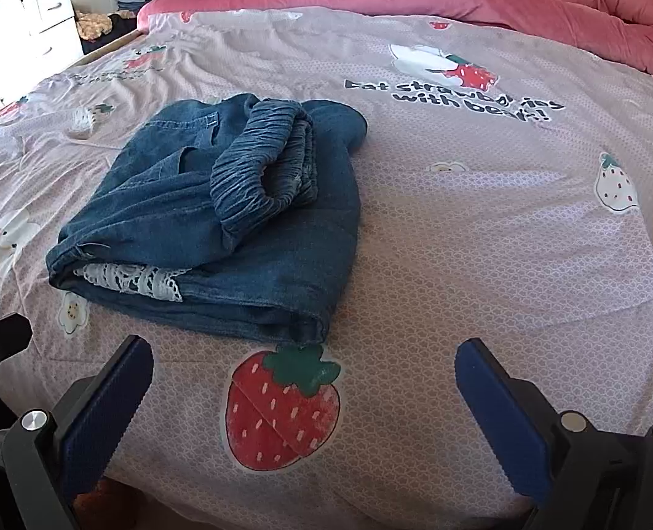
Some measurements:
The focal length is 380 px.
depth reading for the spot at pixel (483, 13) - 22.9 inches.
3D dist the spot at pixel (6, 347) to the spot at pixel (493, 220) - 10.9 inches.
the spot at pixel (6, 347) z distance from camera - 4.7 inches.
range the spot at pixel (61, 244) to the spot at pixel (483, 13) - 31.0 inches.
